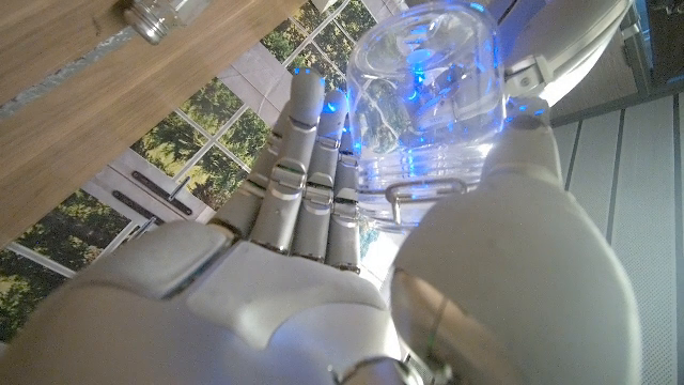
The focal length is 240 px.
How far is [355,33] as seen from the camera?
782 mm

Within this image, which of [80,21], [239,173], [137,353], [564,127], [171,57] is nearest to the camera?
[137,353]

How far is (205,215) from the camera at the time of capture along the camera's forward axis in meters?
0.536

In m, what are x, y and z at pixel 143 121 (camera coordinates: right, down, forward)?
(-0.382, -0.139, 0.451)

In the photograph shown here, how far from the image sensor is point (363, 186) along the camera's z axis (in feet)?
0.392

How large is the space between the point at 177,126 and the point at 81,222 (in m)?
0.237

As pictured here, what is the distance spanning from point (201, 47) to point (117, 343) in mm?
517

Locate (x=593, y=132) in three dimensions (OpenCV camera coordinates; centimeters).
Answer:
(154.3, -39.7, 149.0)

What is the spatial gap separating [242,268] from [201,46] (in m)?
0.502

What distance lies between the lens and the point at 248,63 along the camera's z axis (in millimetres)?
610

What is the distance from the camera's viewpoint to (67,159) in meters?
0.355

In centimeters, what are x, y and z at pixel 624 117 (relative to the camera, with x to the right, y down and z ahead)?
(165.7, -46.1, 142.4)

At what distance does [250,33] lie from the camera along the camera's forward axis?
55.4 centimetres

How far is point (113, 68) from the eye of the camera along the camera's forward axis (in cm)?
30.1

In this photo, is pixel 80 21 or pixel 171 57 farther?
pixel 171 57

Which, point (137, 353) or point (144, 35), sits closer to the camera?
point (137, 353)

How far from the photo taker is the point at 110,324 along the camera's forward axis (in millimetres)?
47

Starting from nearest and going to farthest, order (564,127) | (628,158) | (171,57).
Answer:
(171,57) < (628,158) < (564,127)

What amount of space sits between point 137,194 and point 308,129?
549 mm

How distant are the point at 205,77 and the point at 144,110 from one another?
0.496 feet

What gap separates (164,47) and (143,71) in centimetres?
4.4

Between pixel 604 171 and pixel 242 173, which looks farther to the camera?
pixel 604 171

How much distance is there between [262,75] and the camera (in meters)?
0.623
